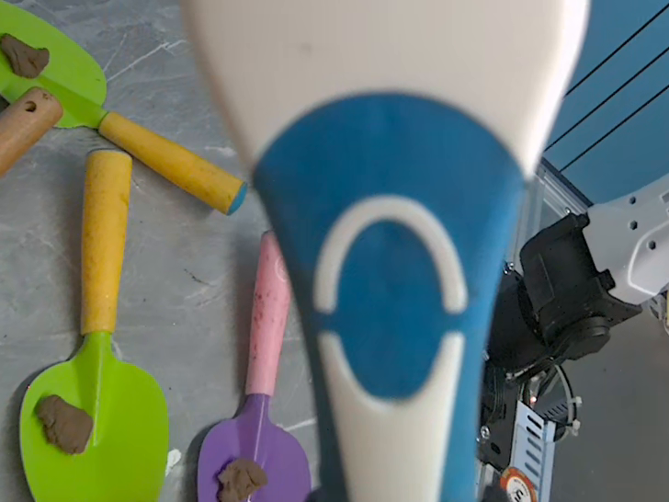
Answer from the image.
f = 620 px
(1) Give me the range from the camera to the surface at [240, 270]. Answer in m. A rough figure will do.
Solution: Somewhere near 0.45 metres.
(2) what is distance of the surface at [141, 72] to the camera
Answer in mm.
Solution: It's 480 millimetres away.
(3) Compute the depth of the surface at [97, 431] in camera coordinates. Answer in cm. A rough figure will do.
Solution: Looks like 35 centimetres.
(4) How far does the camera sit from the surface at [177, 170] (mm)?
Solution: It's about 432 millimetres away.
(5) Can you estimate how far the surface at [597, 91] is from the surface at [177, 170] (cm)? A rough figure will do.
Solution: Roughly 51 centimetres.
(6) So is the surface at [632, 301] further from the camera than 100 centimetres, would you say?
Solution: no
